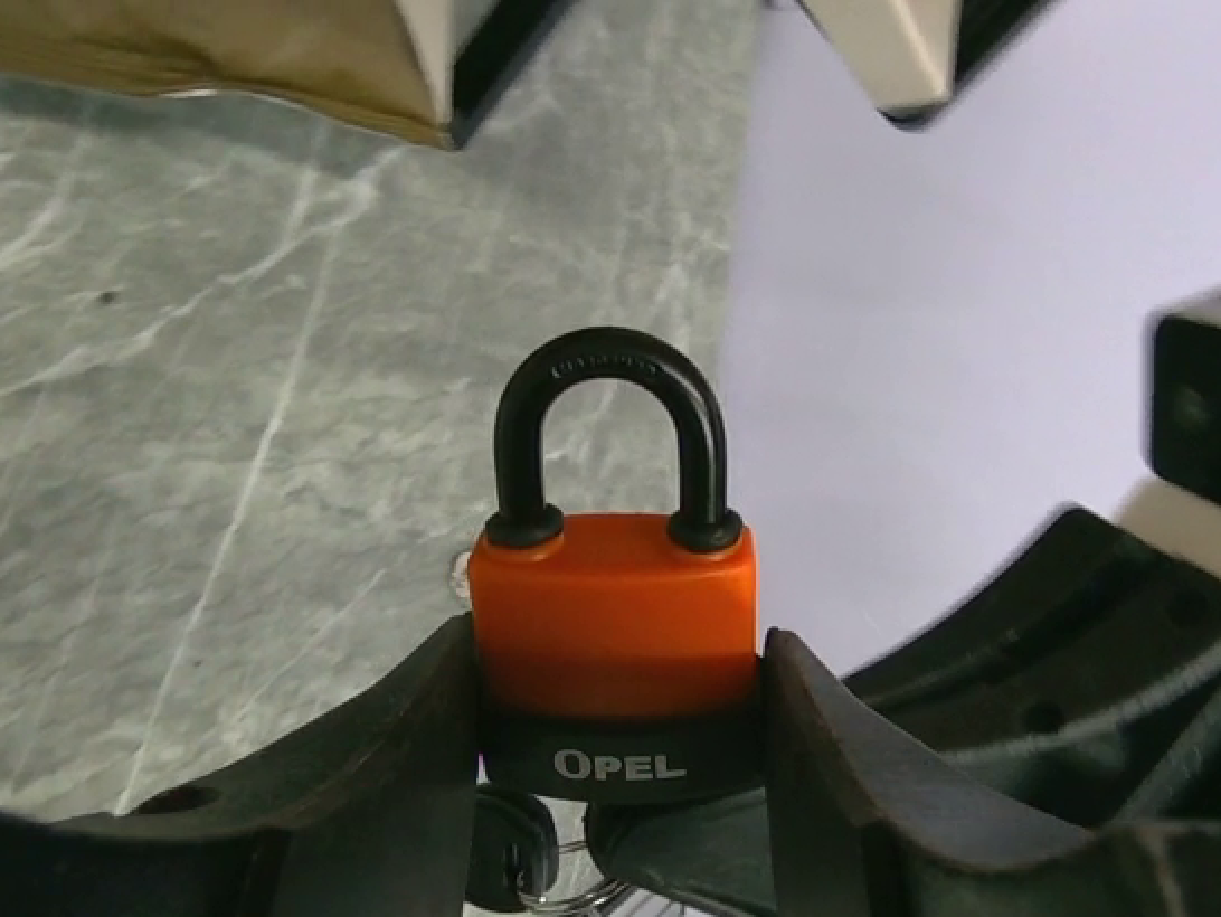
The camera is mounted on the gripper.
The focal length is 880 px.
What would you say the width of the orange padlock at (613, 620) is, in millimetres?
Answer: 39 mm
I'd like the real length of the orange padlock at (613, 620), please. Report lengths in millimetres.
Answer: 69 mm
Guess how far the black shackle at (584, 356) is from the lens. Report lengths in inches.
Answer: 4.4 in
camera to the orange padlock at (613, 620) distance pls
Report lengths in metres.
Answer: 0.121 m
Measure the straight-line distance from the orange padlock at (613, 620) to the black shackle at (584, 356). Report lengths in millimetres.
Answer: 36 mm
